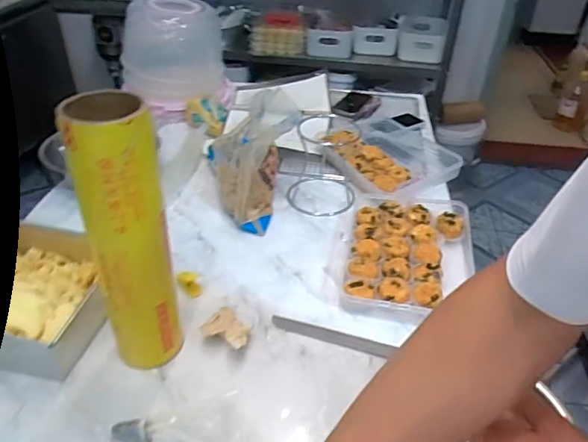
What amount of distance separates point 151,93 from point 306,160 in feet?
1.353

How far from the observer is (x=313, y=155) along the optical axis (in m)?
1.141

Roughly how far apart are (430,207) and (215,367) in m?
0.499

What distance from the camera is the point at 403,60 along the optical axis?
205.2cm

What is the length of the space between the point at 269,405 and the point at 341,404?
0.094 m

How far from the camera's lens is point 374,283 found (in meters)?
0.785

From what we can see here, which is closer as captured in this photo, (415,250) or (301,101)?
(415,250)

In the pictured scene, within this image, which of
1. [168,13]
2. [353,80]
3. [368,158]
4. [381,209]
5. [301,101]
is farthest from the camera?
[353,80]

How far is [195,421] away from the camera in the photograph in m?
0.591

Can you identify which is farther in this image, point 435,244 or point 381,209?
point 381,209

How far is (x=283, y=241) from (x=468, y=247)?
334 mm

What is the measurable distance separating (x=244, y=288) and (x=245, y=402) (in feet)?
0.735

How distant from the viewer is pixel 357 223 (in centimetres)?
91.8

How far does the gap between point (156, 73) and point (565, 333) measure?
111.9 cm

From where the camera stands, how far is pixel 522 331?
335 millimetres

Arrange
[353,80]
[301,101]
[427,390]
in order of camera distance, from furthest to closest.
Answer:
1. [353,80]
2. [301,101]
3. [427,390]

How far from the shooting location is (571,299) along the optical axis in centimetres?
29.9

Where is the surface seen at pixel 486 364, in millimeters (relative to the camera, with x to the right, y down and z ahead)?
(130, 97, 339)

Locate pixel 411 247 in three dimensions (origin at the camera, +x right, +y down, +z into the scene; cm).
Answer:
(20.2, 4.6, 86.2)

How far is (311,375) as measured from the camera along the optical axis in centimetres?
67.7

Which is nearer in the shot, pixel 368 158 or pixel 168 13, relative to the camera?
pixel 368 158

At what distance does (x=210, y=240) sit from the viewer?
0.915 m

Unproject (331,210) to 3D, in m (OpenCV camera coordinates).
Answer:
(0.074, -0.020, 0.990)
